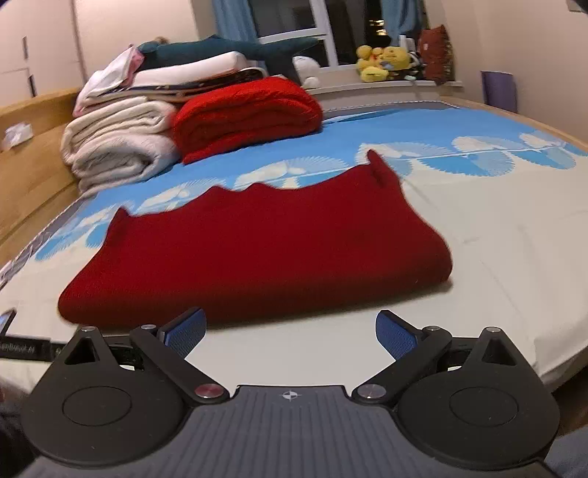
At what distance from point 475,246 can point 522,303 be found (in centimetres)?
11.1

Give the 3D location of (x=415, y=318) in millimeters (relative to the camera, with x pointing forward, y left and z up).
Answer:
(240, -120, -69)

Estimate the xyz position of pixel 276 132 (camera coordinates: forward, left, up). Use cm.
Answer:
(99.4, 5.2, 43.8)

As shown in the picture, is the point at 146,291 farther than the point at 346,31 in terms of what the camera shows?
No

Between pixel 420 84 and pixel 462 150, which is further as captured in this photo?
pixel 420 84

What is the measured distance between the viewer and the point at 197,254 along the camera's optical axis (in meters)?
0.35

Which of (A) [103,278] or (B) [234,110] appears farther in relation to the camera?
(B) [234,110]

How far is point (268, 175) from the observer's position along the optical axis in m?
0.68

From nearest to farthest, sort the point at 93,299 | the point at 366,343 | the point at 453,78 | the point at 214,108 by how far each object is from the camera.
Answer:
the point at 366,343
the point at 93,299
the point at 214,108
the point at 453,78

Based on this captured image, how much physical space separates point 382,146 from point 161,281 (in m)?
0.67

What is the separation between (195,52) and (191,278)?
3.782 feet

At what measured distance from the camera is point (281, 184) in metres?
0.61

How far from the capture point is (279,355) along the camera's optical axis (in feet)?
0.79

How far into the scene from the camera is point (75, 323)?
0.972ft

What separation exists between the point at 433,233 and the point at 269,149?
0.76m

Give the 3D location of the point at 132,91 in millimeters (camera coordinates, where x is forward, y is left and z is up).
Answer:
(901, 676, 669)

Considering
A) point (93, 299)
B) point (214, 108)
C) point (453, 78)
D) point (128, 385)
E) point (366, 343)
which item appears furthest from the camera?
point (453, 78)

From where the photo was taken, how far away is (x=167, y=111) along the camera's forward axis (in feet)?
3.14

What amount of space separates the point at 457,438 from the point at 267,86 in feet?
3.54

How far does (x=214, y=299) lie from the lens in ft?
0.92

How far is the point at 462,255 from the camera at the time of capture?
29.4 centimetres

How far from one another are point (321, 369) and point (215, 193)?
0.40 metres

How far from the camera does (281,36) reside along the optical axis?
179.7cm
